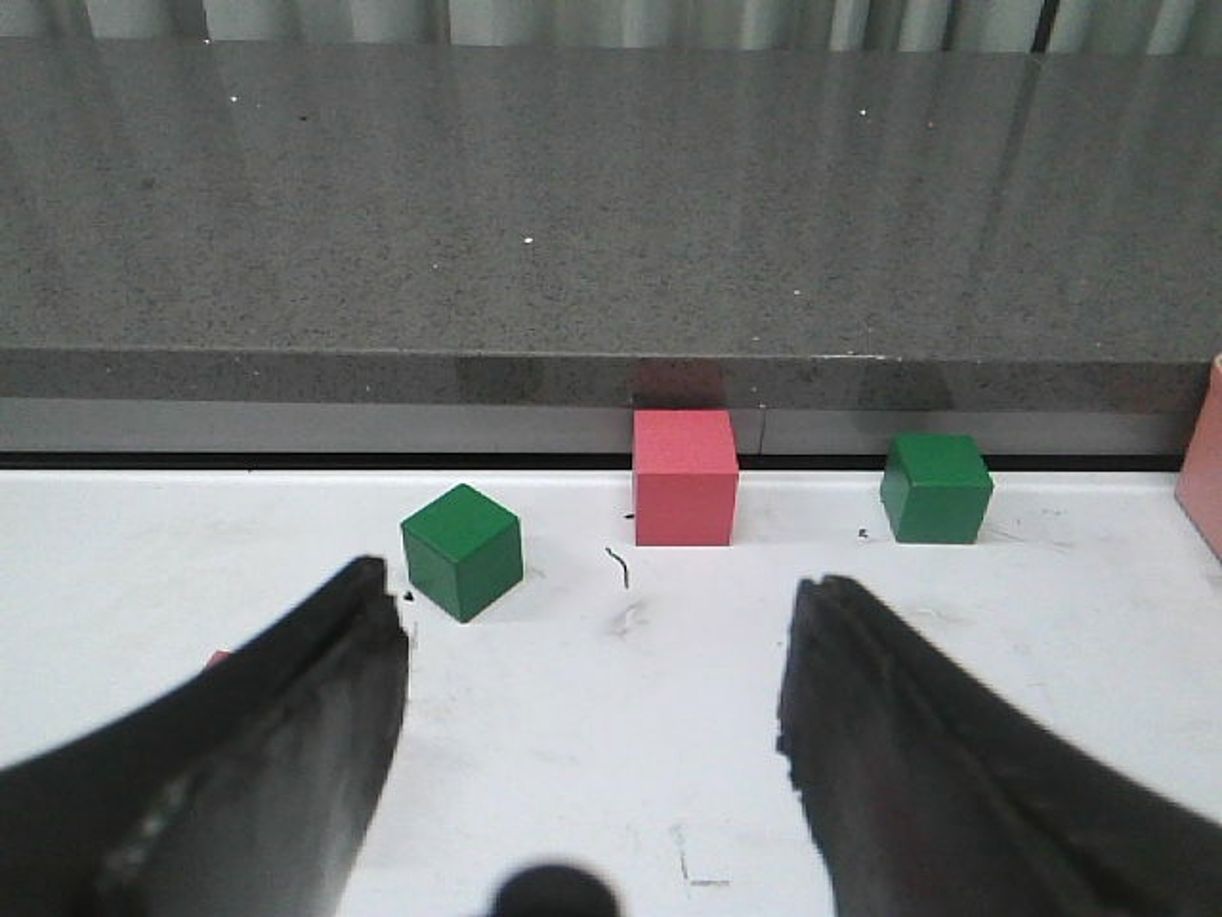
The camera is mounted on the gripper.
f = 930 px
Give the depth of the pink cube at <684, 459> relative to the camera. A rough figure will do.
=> Around 0.54 meters.
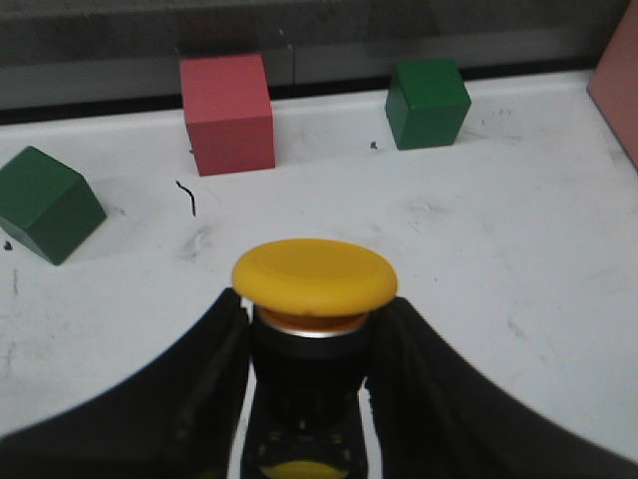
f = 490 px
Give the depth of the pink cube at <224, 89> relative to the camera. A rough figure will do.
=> Around 0.34 meters.
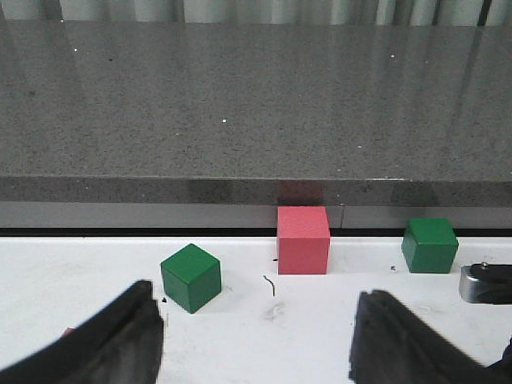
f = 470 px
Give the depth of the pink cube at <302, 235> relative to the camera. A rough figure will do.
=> Around 0.54 meters.
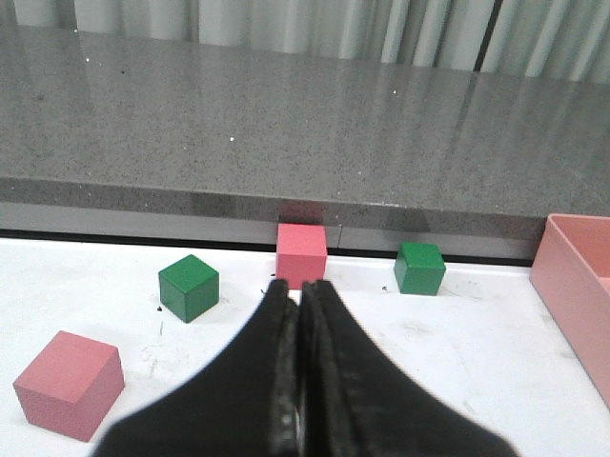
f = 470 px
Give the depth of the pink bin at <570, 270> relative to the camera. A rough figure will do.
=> Around 0.56 meters.
